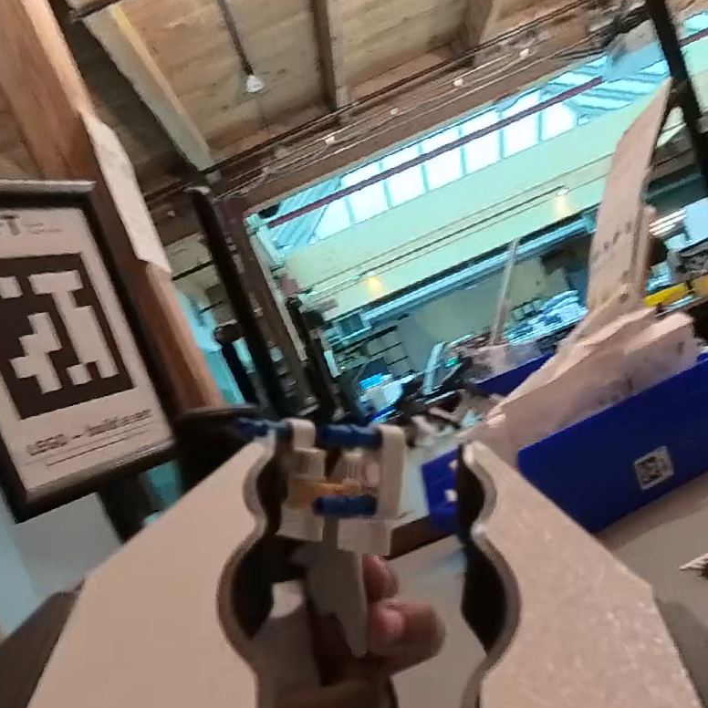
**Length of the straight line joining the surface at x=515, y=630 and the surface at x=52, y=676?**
5.3 centimetres

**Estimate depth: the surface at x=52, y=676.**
7.6 centimetres

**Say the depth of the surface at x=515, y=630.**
8.3 centimetres

